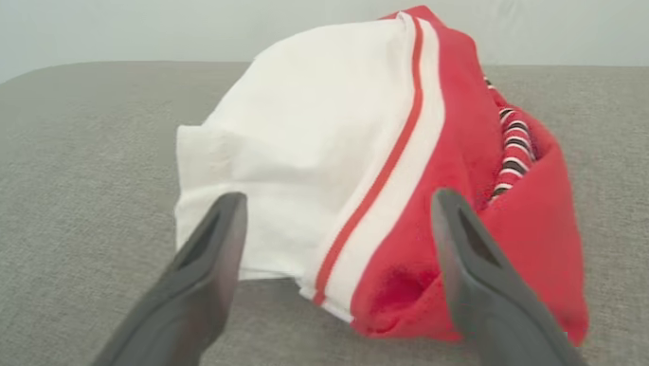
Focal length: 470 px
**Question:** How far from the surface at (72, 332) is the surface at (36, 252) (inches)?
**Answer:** 2.8

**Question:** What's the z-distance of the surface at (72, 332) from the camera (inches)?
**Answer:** 8.2

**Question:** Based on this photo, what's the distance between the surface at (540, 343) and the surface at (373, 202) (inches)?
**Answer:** 3.4

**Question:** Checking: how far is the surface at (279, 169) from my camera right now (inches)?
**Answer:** 6.5

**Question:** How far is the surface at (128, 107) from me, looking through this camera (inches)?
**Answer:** 15.6

